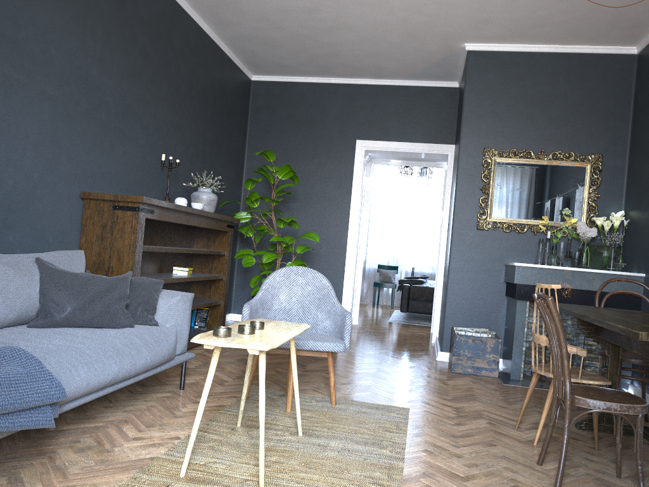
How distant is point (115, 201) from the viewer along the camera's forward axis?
145 inches

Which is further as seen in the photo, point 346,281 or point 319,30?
point 346,281

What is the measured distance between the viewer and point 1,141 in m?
3.00

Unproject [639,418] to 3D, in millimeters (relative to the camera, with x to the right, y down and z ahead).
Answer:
(1295, 684, 2313)

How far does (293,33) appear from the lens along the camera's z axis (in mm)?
5427

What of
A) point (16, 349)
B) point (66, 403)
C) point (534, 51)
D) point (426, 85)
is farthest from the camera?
point (426, 85)

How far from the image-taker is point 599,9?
440 centimetres

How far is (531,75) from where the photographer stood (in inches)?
206

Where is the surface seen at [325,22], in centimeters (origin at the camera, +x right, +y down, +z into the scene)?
(1, -209, 511)

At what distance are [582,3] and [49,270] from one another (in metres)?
4.20

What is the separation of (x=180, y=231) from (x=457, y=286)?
8.67 ft

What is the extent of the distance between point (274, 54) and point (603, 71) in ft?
10.7

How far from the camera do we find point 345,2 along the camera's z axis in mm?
4674

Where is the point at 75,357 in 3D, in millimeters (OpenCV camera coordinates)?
(-1041, 437, 2346)

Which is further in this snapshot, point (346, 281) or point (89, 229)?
point (346, 281)

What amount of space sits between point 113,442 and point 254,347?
35.8 inches

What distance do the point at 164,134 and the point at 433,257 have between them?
711cm

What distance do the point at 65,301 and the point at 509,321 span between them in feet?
12.1

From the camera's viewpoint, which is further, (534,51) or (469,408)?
(534,51)

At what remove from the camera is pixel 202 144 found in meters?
5.61

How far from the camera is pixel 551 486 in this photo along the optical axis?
7.88 ft

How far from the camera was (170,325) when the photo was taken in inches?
130

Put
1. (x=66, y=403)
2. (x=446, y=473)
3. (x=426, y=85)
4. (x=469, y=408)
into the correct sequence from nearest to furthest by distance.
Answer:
1. (x=66, y=403)
2. (x=446, y=473)
3. (x=469, y=408)
4. (x=426, y=85)
